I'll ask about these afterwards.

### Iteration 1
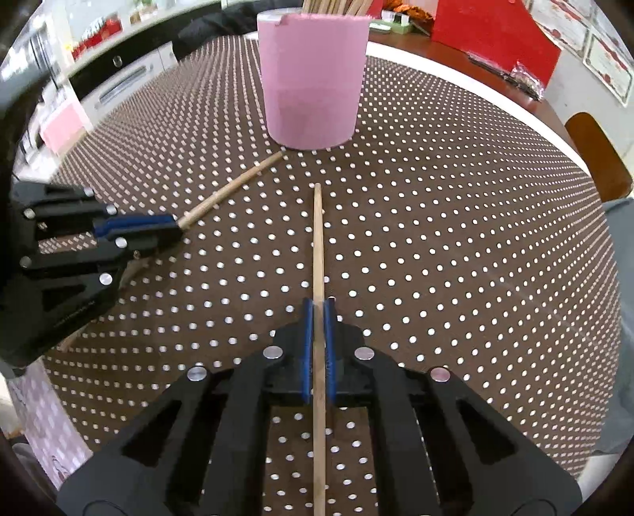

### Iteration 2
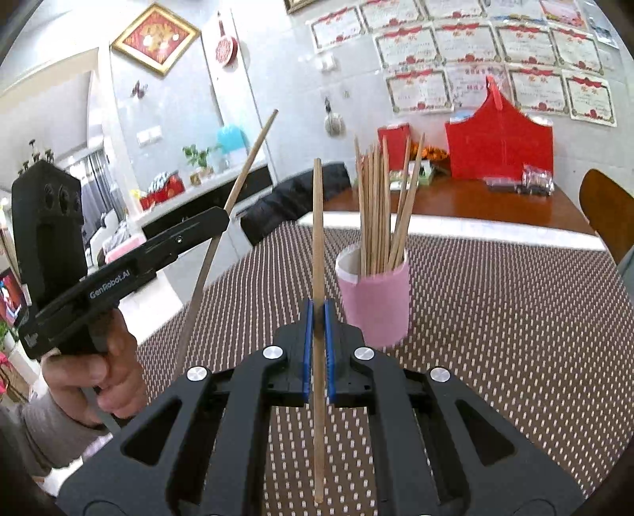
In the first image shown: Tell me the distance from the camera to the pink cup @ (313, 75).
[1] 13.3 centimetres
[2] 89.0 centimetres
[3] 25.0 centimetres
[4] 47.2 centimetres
1

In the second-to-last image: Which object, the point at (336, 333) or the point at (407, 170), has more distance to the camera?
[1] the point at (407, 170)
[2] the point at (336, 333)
1

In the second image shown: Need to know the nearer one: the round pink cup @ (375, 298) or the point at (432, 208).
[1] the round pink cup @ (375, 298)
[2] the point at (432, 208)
1

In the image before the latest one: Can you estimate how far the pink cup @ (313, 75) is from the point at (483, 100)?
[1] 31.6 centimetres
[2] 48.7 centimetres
1

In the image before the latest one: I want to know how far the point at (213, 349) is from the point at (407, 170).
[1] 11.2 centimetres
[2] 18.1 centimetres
2

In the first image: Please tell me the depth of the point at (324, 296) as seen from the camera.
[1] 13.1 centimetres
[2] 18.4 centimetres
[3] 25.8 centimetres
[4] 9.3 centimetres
1

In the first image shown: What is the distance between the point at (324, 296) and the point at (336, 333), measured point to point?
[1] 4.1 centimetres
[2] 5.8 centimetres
1

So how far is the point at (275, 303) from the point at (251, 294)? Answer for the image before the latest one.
1.5 centimetres

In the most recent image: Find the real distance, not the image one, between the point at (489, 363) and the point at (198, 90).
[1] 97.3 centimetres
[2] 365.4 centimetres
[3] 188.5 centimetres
3

